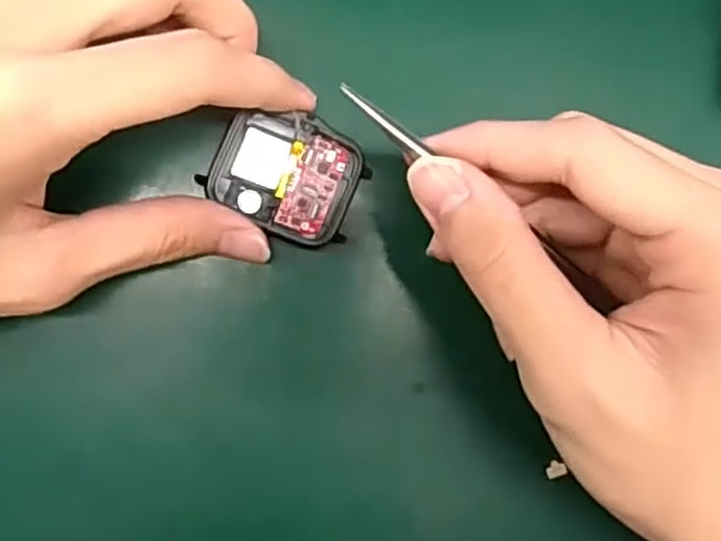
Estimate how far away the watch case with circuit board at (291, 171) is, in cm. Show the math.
Edges: (224, 135), (349, 208)
True size ≈ 4.5 cm
Size in the image = √((349 − 224)² + (208 − 135)²) = 145 px
Focal length ≈ 740 px
Depth = focal length × true size / size in the image = 740 × 4.5 / 145 = 23.0 cm
